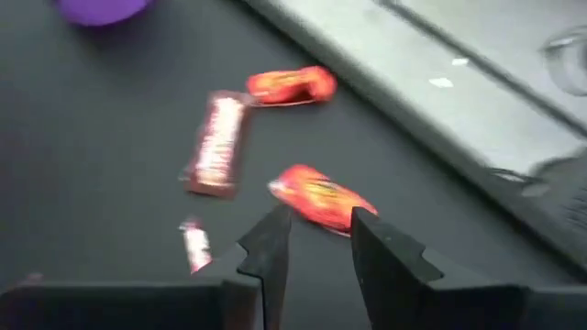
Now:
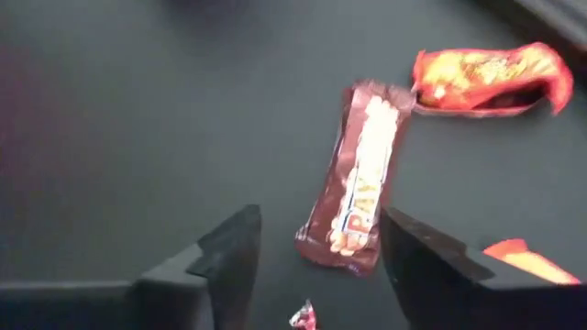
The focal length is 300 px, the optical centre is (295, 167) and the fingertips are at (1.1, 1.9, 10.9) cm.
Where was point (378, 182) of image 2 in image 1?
[228, 141]
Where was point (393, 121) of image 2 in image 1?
[239, 109]
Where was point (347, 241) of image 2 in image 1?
[209, 175]
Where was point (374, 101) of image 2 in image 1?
[227, 100]
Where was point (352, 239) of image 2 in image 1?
[213, 175]
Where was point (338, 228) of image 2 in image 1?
[204, 169]
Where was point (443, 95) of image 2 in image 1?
[264, 95]
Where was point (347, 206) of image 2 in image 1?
[209, 155]
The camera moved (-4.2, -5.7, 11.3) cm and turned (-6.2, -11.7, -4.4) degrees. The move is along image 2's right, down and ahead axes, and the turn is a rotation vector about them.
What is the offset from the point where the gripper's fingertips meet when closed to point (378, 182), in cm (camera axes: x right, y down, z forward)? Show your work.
Same point in image 1: (228, 141)
Lens distortion: small
Without the rotation = (228, 141) rotated by (6.2, 11.7, 4.4) degrees = (293, 106)
Shift in x = 293 - 378 = -85 px
Pixels from centre = 293 - 295 = -2 px
Depth = (focal length * move right - pixels from centre * move ahead) / shift = (300 * (-4.2) - (-2) * 11.3) / (-85) = (-1260 - (-22.6)) / (-85) = -1237.4 / (-85) = 14.6 cm
Right of the camera = (x - centre x) * depth / focal length = (378 - 295) * 14.6 / 300 = 4.0 cm
Down from the camera = (y - centre y) * depth / focal length = (182 - 167) * 14.6 / 300 = 0.7 cm
From the fingertips = (right, down, depth) - fingertips = (4.0, 0.7, 14.6) - (1.1, 1.9, 10.9) = (2.9, -1.2, 3.7) cm
Between the fingers? no
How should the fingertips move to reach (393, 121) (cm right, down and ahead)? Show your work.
Same point in image 1: (239, 109)
Lens distortion: small
Without the rotation = (239, 109) rotated by (6.2, 11.7, 4.4) degrees = (306, 74)
Shift in x = 306 - 393 = -87 px
Pixels from centre = 306 - 295 = 11 px
Depth = (focal length * move right - pixels from centre * move ahead) / shift = (300 * (-4.2) - 11 * 11.3) / (-87) = (-1260 - 124.3) / (-87) = -1384.3 / (-87) = 15.9 cm
Right of the camera = (x - centre x) * depth / focal length = (393 - 295) * 15.9 / 300 = 5.2 cm
Down from the camera = (y - centre y) * depth / focal length = (121 - 167) * 15.9 / 300 = -2.4 cm
From the fingertips = (right, down, depth) - fingertips = (5.2, -2.4, 15.9) - (1.1, 1.9, 10.9) = (4.1, -4.3, 5.0) cm
Between the fingers? no
